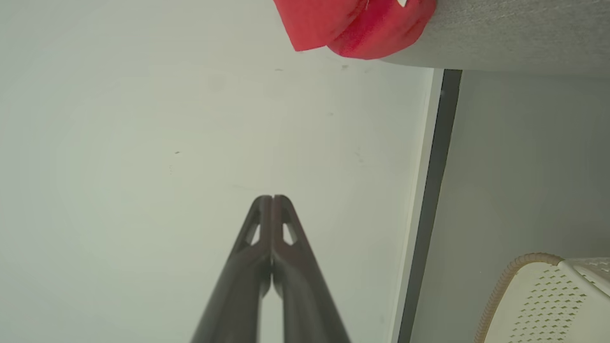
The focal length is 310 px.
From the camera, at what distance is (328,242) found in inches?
29.69

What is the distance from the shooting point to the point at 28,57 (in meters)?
0.500

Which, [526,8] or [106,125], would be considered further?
[106,125]

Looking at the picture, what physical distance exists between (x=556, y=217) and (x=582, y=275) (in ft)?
0.587

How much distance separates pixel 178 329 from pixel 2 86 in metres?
0.643

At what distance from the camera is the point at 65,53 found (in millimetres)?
512

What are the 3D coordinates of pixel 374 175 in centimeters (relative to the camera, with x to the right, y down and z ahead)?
(15.1, 1.0, 71.5)

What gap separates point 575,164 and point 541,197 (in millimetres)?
76

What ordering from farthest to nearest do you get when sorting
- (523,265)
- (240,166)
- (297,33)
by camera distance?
(240,166) > (523,265) > (297,33)

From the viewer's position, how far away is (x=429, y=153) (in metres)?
0.712

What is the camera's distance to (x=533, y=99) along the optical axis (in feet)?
1.706

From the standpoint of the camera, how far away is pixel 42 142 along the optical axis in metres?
0.547

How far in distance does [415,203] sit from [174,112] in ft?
1.861

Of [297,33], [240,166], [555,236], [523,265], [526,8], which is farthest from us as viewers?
[240,166]

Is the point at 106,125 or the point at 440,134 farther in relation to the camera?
the point at 440,134

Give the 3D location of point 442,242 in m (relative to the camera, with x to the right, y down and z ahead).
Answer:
(0.326, 0.171, 0.764)

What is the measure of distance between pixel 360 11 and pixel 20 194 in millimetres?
703

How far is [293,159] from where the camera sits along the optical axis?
0.663 metres

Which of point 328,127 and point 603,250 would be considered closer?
point 603,250

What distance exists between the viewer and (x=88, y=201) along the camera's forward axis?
602 millimetres

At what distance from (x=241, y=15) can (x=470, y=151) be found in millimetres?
510

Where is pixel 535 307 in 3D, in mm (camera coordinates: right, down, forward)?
(320, 190, 437)

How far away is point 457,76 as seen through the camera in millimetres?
658
